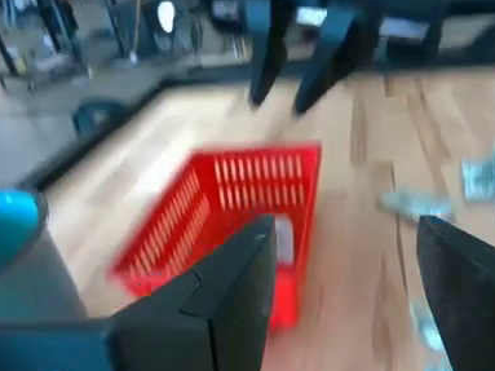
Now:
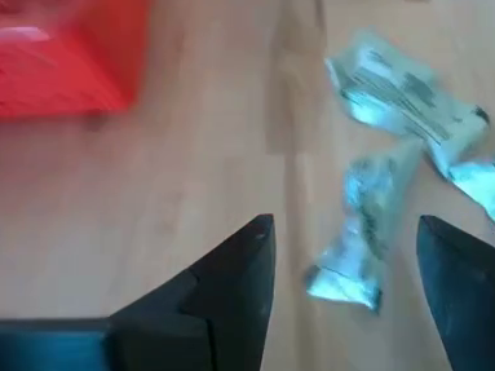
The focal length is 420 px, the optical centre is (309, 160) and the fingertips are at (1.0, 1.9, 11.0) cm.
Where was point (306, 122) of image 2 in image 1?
[398, 348]
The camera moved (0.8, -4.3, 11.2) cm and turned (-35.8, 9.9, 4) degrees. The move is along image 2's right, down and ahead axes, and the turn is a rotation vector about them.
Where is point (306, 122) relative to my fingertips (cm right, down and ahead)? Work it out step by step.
In image 1: (398, 348)
Lens distortion: small
With the camera's turn undone = (398, 348) rotated by (35.8, -9.9, -4) degrees = (321, 68)
Shift in y = 68 - 122 = -54 px
Pixels from centre = 68 - 160 = -92 px
Depth = (focal length * move down - pixels from centre * move ahead) / shift = (420 * (-4.3) - (-92) * 11.2) / (-54) = (-1806 - (-1030.4)) / (-54) = -775.6 / (-54) = 14.4 cm
Right of the camera = (x - centre x) * depth / focal length = (306 - 309) * 14.4 / 420 = -0.1 cm
Down from the camera = (y - centre y) * depth / focal length = (122 - 160) * 14.4 / 420 = -1.3 cm
From the fingertips = (right, down, depth) - fingertips = (-0.1, -1.3, 14.4) - (1.0, 1.9, 11.0) = (-1.1, -3.2, 3.4) cm
Between the fingers? no
